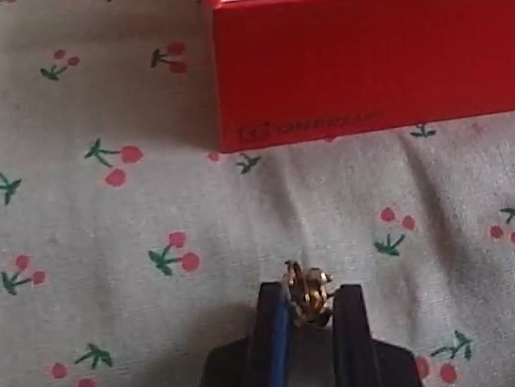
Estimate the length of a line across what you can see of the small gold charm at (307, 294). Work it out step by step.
Real size ~ 1.4 cm
Edges: (303, 324), (311, 267)
Size in pixels = sqrt((311 - 303)**2 + (324 - 267)**2) = 58 px
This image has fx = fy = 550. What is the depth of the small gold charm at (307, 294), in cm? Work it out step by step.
Depth = focal length * real size / size in pixels = 550 * 1.4 / 58 = 13.3 cm
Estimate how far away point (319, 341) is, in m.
0.12
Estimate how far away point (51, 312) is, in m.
0.12
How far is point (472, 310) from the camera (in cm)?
13.4
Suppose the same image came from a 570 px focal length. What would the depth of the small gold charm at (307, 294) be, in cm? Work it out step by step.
Depth = focal length * real size / size in pixels = 570 * 1.4 / 58 = 13.8 cm
